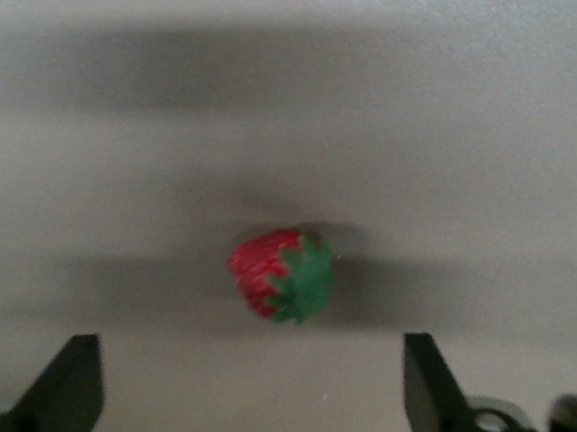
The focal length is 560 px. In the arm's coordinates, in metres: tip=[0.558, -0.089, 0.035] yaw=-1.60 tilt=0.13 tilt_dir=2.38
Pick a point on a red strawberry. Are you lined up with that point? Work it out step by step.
Red strawberry: at (284, 276)
Where the gripper would land: (260, 299)
Gap right in the picture ≈ 0.008 m
Gap up in the picture ≈ 0.008 m
Picture right, in the arm's axes = (cos(yaw), sin(yaw)) = (cos(-1.60), sin(-1.60)) = (-0.029, -1.000)
Picture up, in the arm's axes = (-sin(yaw), cos(yaw)) = (1.000, -0.029)
Move = gap right × picture right + gap up × picture up = 0.008 × (-0.029, -1.000) + 0.008 × (1.000, -0.029) = (0.008, -0.008) m
Goal = tip + move = (0.558, -0.089) + (0.008, -0.008) = (0.566, -0.097) m
Distance to move = √(0.008² + (-0.008)²) = 0.011 m
Lined up (within 0.02 m)? 0.011 < 0.02, so yes
